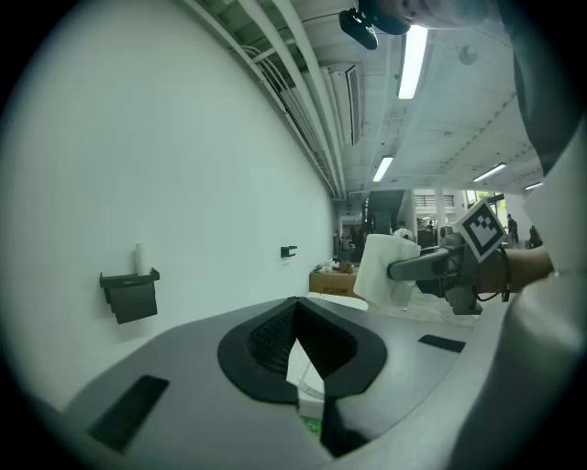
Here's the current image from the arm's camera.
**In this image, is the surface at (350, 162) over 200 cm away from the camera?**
yes

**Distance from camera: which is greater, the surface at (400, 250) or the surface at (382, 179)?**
the surface at (382, 179)

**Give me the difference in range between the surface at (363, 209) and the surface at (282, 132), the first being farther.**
341 cm

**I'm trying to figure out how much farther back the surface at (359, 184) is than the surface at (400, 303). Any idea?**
416 cm

